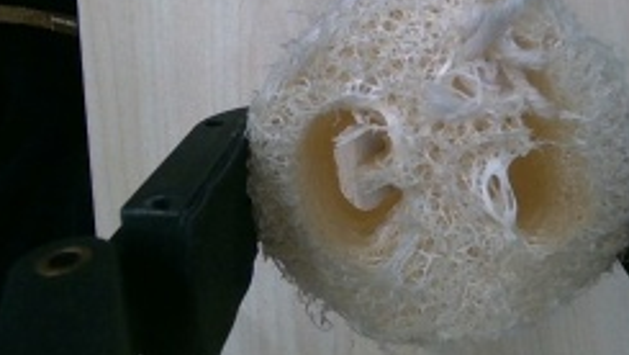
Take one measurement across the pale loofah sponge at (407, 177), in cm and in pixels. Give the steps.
Physical span ≈ 5.5 cm
Endpoints: (279, 264), (604, 47)
Span in pixels = √((604 − 279)² + (264 − 47)²) = 391 px
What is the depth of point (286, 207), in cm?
7.8
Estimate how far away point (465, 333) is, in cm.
7.4
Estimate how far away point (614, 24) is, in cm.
18.9
